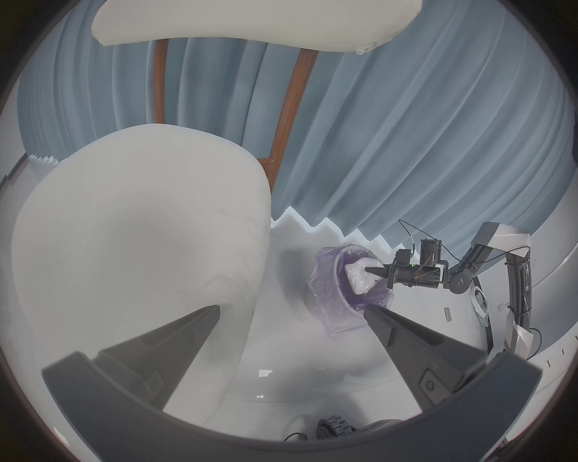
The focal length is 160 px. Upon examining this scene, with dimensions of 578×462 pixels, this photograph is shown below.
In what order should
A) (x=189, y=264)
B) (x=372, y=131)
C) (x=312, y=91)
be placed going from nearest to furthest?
(x=189, y=264), (x=312, y=91), (x=372, y=131)

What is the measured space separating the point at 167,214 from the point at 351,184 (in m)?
0.682

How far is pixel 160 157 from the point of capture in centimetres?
16.4

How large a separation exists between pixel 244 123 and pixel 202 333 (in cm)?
49.0

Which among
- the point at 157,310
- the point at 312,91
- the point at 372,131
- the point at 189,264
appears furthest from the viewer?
the point at 372,131

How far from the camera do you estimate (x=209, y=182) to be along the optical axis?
0.541 ft

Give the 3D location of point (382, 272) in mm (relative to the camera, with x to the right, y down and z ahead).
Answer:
(272, 119, 405)

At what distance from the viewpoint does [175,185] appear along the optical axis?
0.147 m

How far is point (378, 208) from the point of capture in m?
0.722

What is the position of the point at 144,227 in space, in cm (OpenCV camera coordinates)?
(-13.0, -0.4, 10.9)

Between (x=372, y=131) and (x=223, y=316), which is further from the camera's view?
(x=372, y=131)

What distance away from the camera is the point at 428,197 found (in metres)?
0.614

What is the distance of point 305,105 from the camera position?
1.223ft

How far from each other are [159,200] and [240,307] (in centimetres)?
13.3

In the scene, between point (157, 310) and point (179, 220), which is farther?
point (179, 220)

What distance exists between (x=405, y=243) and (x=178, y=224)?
1231mm

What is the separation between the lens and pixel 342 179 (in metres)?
0.544

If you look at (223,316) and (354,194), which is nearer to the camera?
(223,316)

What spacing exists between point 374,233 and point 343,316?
0.580m

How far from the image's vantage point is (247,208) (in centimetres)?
16.0

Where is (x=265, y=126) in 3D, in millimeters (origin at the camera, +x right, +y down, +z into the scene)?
(-70, -311, 408)

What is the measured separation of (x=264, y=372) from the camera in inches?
15.04

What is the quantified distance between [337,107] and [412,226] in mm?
737
